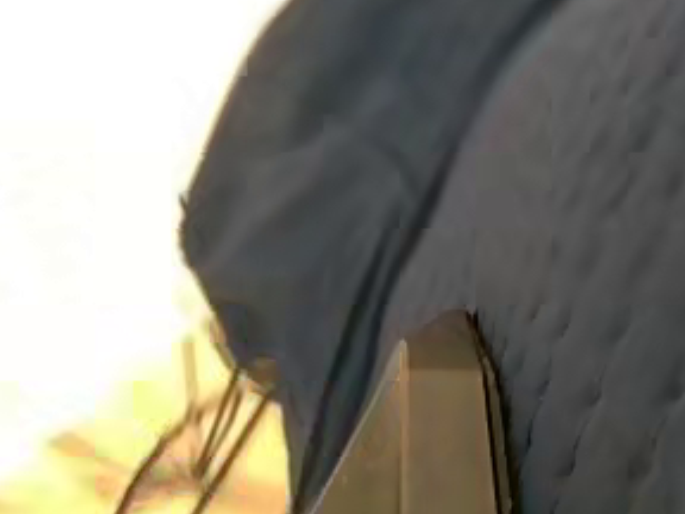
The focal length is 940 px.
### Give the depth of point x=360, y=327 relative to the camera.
178 millimeters

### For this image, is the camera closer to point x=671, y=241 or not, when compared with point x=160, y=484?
yes

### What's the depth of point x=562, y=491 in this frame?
69 millimeters

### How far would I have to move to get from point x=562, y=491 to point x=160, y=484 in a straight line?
447 millimeters

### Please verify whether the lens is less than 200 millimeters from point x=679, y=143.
yes

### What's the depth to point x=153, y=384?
576 millimeters

